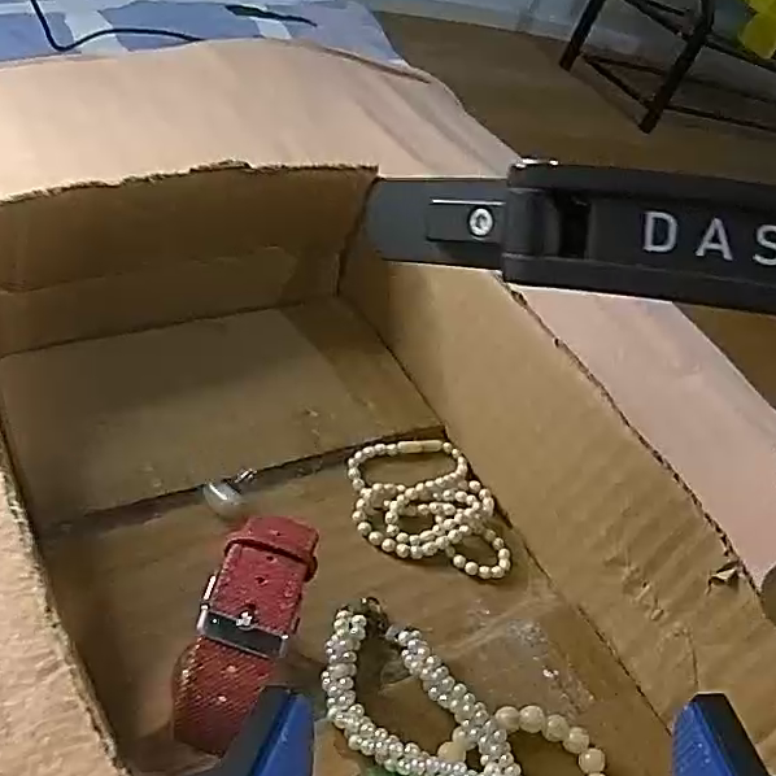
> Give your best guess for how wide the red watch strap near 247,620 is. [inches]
about 0.8 inches
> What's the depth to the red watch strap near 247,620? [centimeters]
about 16.3 centimeters
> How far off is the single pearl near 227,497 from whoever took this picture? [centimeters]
about 24.6 centimeters
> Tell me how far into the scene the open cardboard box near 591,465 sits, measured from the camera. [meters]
about 0.261 meters
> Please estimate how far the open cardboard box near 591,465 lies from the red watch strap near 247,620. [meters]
about 0.135 meters
